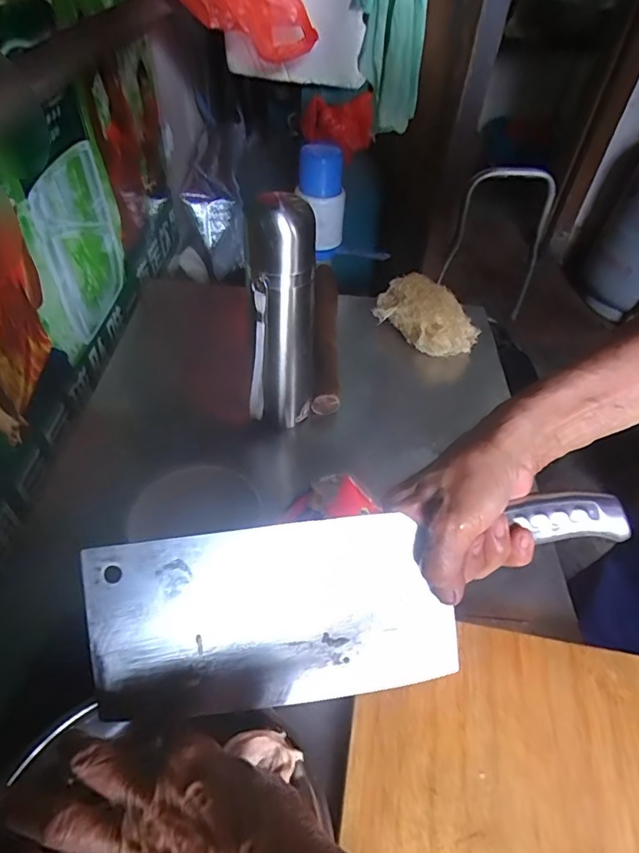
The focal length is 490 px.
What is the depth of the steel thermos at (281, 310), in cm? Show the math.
Edge pixels: (281, 191), (281, 428)
True size parallel to the image plane: about 24.0 cm
Size in pixels = 428 - 191 = 237 px
Depth = focal length * true size / size in pixels = 490 * 24.0 / 237 = 49.6 cm
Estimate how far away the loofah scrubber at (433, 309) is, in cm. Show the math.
Edge pixels: (388, 285), (471, 350)
True size parallel to the image plane: about 14.2 cm
Size in pixels = sqrt((471 - 388)^2 + (350 - 285)^2) = 105 px
Depth = focal length * true size / size in pixels = 490 * 14.2 / 105 = 66.3 cm
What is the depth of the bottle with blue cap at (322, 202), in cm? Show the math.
Edge pixels: (321, 143), (321, 261)
True size parallel to the image plane: about 19.0 cm
Size in pixels = 261 - 143 = 118 px
Depth = focal length * true size / size in pixels = 490 * 19.0 / 118 = 78.9 cm
